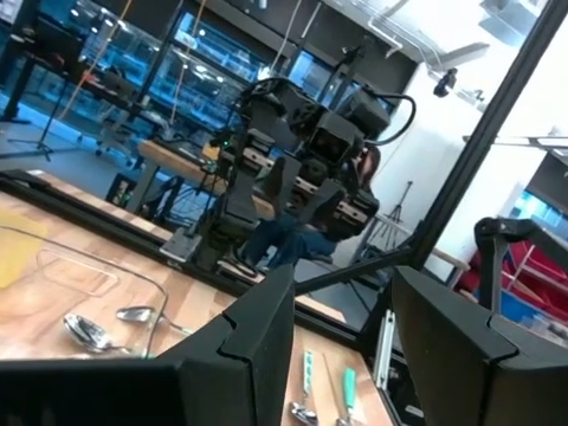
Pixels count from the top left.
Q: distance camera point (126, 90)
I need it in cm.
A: The z-distance from the camera to point (126, 90) is 369 centimetres.
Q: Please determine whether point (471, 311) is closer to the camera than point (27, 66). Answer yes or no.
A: yes
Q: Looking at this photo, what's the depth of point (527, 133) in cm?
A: Point (527, 133) sits 401 centimetres from the camera.
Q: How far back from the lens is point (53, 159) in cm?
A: In camera coordinates, point (53, 159) has a depth of 338 centimetres.
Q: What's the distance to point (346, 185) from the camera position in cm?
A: The estimated depth of point (346, 185) from the camera is 46 centimetres.
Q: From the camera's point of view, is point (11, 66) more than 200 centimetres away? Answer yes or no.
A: yes
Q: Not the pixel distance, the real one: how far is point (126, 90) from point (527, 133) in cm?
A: In the real scene, point (126, 90) and point (527, 133) are separated by 415 centimetres, point to point.
